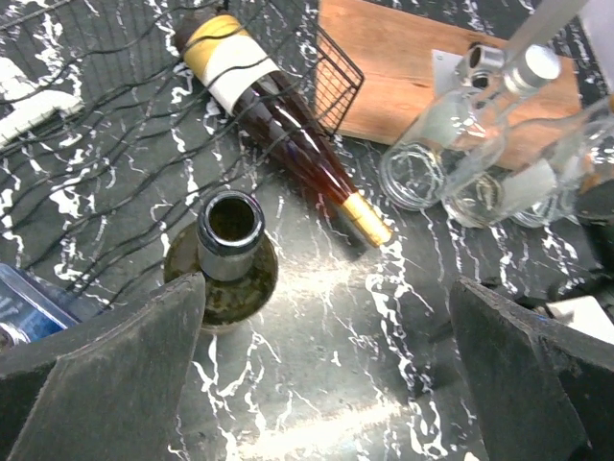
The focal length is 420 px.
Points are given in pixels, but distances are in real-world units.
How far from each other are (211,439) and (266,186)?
275mm

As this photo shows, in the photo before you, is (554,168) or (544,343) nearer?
(544,343)

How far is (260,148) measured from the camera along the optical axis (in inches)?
20.01

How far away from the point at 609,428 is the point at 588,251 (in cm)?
63.8

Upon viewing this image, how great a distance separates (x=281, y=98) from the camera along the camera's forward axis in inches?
17.67

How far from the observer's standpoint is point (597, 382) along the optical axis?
2.55 inches

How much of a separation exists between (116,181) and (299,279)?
22.5 cm

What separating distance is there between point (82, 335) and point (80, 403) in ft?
0.054

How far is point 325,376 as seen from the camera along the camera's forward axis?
450 mm

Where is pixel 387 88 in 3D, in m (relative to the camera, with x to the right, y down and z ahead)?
(0.110, -0.194, 0.563)

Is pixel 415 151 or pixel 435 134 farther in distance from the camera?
pixel 415 151

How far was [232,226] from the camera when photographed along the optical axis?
0.184 m

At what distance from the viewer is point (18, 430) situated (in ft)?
0.212

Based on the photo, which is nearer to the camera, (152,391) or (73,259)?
(152,391)

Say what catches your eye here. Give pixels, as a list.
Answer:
- low black wire wine rack [335,68]
- olive-green glass wine bottle [226,257]

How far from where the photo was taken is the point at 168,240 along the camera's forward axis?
0.453m

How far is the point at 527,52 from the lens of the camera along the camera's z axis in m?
0.319

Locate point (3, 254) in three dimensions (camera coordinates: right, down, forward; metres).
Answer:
(-0.292, 0.024, 0.414)
